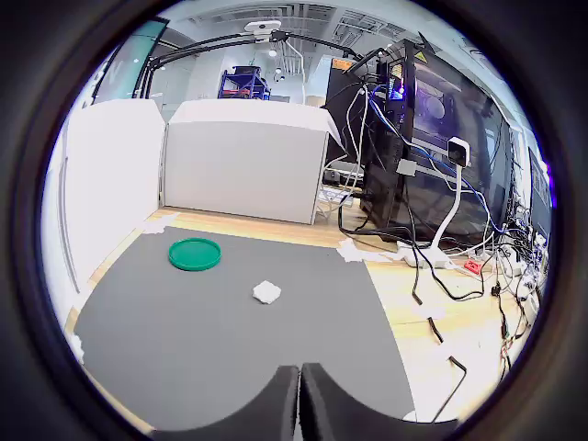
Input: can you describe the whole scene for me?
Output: it's a wooden table in a workshop-like room, seen through a round fisheye lens, with a dark grey mat holding a flat green round item and a small white object. white panels stand at the left and back, and the right side is crowded with tangled cables and dark computer-like equipment. the dark tips of a gripper poke in at the bottom.
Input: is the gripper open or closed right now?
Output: closed, or very nearly
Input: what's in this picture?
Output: a fisheye view of a wooden workbench with a dark grey mat, a round green dish-like thing and a small white object on it, with white panels and lots of cables around.
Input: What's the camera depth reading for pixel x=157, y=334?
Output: roughly 201 millimeters
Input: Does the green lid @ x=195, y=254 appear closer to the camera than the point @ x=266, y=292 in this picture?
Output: no
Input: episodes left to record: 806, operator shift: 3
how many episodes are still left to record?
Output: there are 806 episodes left to record.
